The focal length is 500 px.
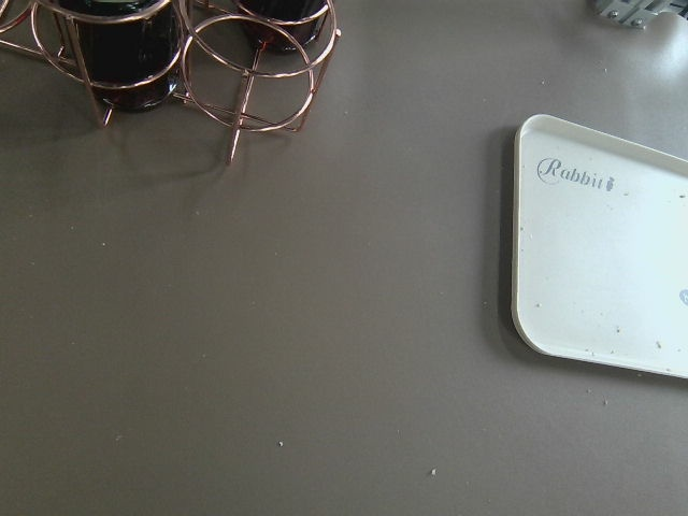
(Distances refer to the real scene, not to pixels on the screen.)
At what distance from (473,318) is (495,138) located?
6.66 inches

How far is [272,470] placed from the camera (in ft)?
1.073

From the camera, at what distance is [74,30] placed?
0.250 metres

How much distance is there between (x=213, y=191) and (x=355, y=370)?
0.541ft

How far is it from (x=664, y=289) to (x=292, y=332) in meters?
0.355

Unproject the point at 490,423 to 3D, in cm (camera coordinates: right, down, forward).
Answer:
(11.1, 12.4, 38.1)

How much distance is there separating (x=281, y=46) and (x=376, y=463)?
12.67 inches

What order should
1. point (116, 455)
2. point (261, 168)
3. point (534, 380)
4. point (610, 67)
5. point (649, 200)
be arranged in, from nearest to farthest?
1. point (116, 455)
2. point (261, 168)
3. point (534, 380)
4. point (649, 200)
5. point (610, 67)

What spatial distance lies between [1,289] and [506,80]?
17.48 inches

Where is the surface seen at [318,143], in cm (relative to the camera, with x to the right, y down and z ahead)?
(-2.0, -9.3, 39.8)

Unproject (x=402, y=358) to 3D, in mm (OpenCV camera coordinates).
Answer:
(43, 73, 373)

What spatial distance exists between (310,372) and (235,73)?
236 mm

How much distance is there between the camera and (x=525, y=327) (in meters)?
0.409

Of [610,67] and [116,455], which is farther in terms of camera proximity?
[610,67]

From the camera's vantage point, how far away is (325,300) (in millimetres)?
367

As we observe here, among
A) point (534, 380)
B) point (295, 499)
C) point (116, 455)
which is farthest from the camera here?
point (534, 380)

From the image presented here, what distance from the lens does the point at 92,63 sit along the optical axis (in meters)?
0.295

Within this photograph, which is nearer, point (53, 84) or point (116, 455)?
point (116, 455)

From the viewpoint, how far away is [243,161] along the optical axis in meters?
0.375

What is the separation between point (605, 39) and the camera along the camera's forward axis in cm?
53.1

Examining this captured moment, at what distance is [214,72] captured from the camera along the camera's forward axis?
0.385 m

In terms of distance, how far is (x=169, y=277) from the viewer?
0.338 meters

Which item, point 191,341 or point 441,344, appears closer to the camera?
point 191,341
